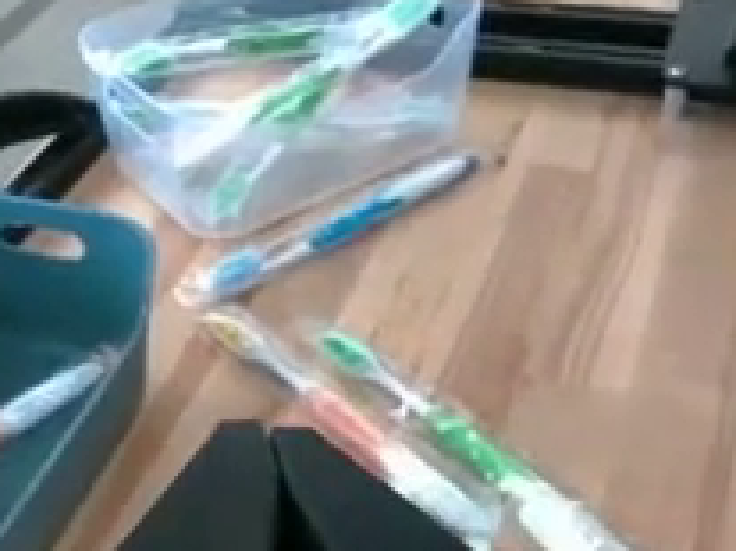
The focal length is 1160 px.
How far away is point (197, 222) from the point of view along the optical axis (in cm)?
60.9

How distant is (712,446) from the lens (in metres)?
0.491

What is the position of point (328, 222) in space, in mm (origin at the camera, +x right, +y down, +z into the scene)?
(-23, -28, 611)

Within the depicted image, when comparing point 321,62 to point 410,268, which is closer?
point 410,268

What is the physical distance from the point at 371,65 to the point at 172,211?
0.137 metres

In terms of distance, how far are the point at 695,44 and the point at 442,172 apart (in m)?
0.184

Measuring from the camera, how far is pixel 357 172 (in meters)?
0.648

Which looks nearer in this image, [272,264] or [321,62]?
[272,264]

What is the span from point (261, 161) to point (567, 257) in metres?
0.164

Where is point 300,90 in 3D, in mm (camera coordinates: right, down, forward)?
(-40, -102, 645)

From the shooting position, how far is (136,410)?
1.636ft

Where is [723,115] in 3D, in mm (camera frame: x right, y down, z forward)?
(195, -90, 696)

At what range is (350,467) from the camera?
9.5cm

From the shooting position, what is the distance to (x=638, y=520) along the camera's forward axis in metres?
0.460

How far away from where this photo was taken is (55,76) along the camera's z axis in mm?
2604

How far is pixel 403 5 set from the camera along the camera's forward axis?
2.150ft

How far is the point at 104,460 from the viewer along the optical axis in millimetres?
473

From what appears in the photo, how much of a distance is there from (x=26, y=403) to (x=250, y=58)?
0.259 meters

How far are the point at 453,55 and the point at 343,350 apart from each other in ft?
0.645

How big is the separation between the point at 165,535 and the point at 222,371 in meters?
0.455
